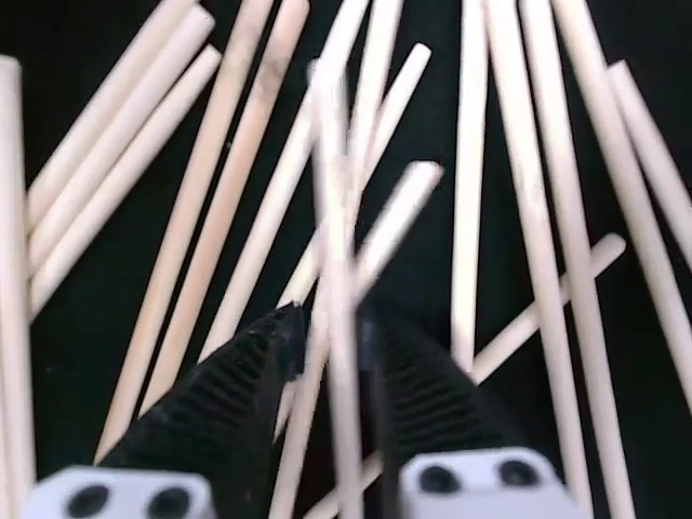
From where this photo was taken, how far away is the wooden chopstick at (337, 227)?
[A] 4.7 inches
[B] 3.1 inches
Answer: [A]
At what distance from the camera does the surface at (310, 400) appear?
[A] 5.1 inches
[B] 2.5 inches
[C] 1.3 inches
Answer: [A]
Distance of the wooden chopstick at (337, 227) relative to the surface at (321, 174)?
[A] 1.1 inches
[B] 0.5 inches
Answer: [B]
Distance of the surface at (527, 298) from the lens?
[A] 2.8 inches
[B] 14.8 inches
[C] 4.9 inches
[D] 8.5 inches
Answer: [C]
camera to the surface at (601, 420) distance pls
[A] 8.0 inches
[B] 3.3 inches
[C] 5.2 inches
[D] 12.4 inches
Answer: [C]
